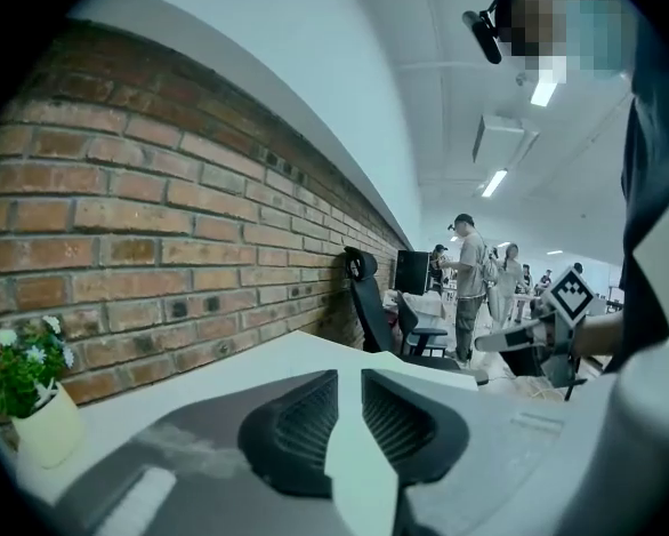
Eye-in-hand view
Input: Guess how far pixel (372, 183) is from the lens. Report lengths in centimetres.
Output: 78.0 cm.
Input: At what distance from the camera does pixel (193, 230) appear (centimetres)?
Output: 31.1 cm.
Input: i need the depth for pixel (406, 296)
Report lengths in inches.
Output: 65.2 in.
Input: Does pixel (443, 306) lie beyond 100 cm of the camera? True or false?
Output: True.
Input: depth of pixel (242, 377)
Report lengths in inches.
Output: 12.6 in.
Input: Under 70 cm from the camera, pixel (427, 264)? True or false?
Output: False.
